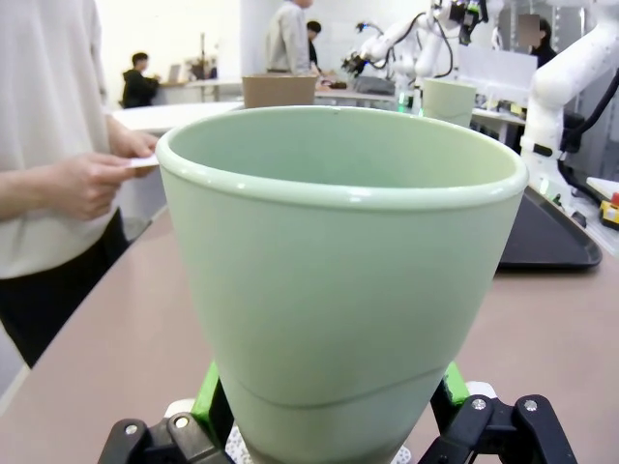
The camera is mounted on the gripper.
Compute the depth of the cup at pixel (338, 280) in camera coordinates.
5.6 centimeters, roughly.

Which is further off, pixel (178, 205) or pixel (97, 405)?
I'd go with pixel (97, 405).

I'd like to know which is nearer the camera: pixel (434, 134) or pixel (61, 235).
Closer: pixel (434, 134)

Please report the distance between the lens and pixel (34, 214).
Looks like 36.6 centimeters.

Find the distance between pixel (524, 305) and the camera.
Approximately 26.7 centimeters.

the depth at pixel (113, 159)?
It's about 39.0 centimeters away.

